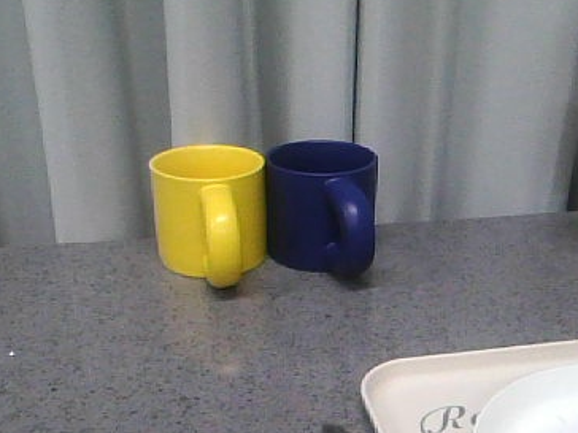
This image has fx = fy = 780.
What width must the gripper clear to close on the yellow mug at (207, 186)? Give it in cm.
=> 8.3 cm
